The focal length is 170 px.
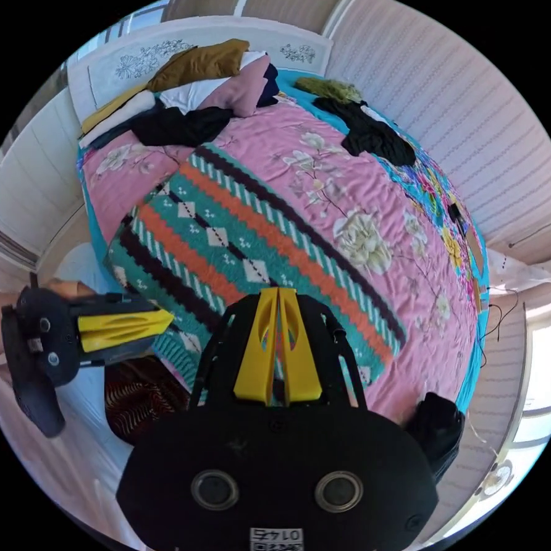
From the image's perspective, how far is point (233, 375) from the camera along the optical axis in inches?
2.40

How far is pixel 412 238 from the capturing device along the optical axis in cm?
43.0

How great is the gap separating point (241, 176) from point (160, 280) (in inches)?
8.00

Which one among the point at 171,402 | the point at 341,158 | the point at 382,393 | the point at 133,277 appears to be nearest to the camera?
the point at 133,277

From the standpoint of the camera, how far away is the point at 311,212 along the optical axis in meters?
0.381

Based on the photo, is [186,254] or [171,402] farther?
[171,402]

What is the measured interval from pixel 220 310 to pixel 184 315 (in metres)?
0.054

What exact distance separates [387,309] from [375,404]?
229mm

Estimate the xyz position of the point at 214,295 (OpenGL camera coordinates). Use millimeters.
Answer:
(-83, -26, -225)

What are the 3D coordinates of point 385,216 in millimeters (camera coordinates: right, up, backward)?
(321, 178, -430)

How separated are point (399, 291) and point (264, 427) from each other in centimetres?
45.4

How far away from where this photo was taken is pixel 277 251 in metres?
0.233

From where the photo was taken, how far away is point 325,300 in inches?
8.90

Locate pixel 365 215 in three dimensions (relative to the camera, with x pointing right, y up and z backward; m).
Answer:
(0.240, 0.165, -0.412)

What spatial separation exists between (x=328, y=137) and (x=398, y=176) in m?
0.339

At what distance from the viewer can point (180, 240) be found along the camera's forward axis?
23.0cm

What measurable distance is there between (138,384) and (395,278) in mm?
751

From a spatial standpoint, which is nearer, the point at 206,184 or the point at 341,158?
the point at 206,184

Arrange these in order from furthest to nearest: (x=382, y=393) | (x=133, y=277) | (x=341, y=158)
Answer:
1. (x=341, y=158)
2. (x=382, y=393)
3. (x=133, y=277)

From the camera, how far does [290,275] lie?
0.748ft

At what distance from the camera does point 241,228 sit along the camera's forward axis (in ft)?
0.772

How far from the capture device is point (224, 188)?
0.245m

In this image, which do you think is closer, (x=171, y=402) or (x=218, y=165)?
(x=218, y=165)
